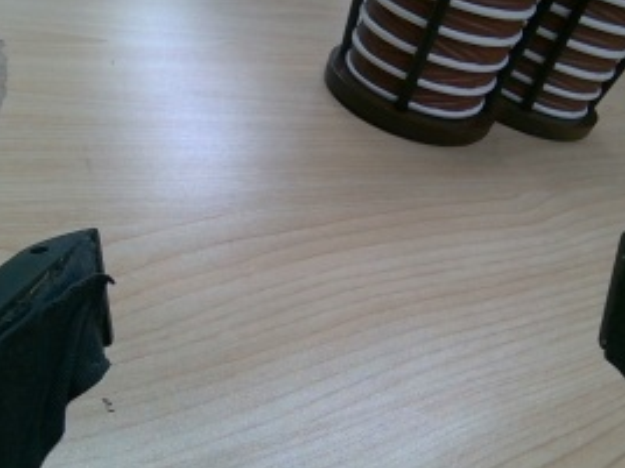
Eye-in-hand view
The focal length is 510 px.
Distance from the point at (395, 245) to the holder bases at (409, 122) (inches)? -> Somewhere around 3.6 inches.
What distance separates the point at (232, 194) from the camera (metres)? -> That's 0.206 metres.
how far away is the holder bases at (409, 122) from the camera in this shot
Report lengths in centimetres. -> About 27.2 centimetres from the camera.
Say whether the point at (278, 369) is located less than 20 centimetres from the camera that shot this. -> Yes.
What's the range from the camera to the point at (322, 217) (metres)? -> Somewhere near 0.210 metres.
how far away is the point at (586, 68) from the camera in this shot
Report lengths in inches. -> It's 12.0 inches away.
